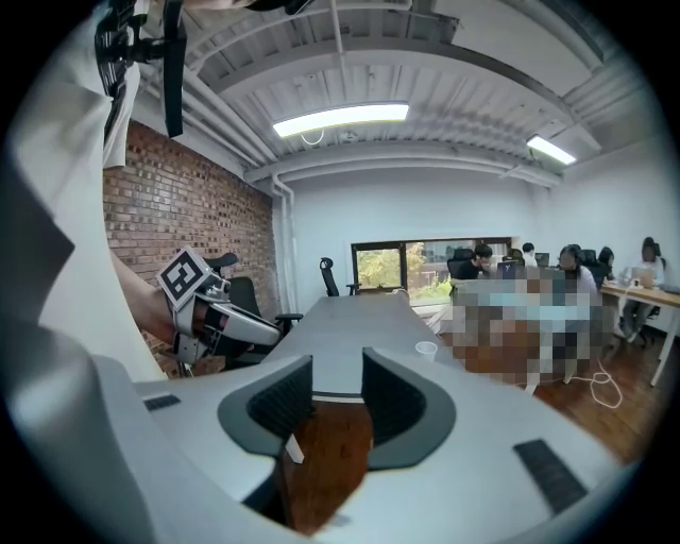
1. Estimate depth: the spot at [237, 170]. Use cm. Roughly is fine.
177 centimetres
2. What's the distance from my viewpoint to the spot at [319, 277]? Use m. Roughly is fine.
2.81 metres
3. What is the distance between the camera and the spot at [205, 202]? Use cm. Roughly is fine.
134 centimetres
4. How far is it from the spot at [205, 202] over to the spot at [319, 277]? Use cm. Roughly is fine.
201 centimetres
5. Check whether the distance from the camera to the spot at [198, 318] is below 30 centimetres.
Yes
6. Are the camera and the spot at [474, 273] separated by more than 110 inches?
No
